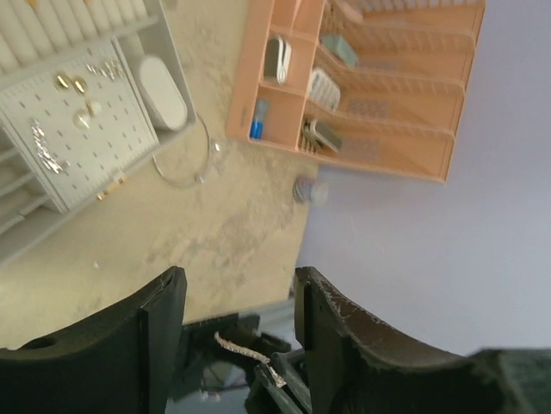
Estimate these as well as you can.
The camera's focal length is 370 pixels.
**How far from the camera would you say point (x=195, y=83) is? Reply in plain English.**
The distance from the camera to point (x=195, y=83) comes out to 48 centimetres.

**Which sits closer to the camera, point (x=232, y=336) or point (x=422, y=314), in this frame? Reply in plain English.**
Comparing point (x=232, y=336) with point (x=422, y=314), the nearer to the camera is point (x=232, y=336).

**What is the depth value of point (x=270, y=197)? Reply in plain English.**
The picture puts point (x=270, y=197) at a depth of 70 centimetres.

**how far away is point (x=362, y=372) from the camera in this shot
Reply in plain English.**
The camera sees point (x=362, y=372) at a depth of 6 centimetres.

